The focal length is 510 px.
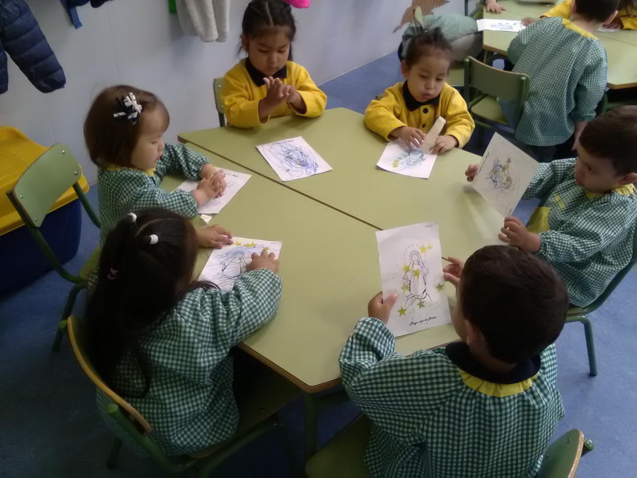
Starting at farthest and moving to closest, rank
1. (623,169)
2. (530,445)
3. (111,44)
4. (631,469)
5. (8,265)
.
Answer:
1. (111,44)
2. (8,265)
3. (631,469)
4. (623,169)
5. (530,445)

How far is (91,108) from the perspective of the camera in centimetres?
165

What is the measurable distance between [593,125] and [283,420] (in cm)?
148

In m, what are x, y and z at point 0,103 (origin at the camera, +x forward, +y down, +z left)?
(2.40, -0.64, 1.50)

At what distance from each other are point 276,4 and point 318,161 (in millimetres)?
747

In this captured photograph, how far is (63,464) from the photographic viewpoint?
5.84ft

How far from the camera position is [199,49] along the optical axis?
124 inches

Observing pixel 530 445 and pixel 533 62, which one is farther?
pixel 533 62

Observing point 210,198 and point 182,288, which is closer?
point 182,288

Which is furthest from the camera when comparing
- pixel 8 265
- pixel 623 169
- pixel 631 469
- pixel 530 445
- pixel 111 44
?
pixel 111 44

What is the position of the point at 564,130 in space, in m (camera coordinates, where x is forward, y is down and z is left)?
(2.88, -0.61, -1.39)

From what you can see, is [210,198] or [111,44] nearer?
[210,198]

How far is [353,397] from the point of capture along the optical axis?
1.17m

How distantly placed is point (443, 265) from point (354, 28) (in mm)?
3423

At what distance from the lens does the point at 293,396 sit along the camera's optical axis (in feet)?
4.84

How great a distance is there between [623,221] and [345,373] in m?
1.04

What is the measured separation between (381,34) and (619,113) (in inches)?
139

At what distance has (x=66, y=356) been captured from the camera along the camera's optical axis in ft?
6.98

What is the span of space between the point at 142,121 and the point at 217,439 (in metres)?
1.00

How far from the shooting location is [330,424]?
1933 millimetres

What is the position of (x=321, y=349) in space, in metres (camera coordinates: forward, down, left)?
(1.25, 0.27, -0.01)

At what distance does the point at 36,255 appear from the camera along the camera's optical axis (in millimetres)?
2340

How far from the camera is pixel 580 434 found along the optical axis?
998 millimetres
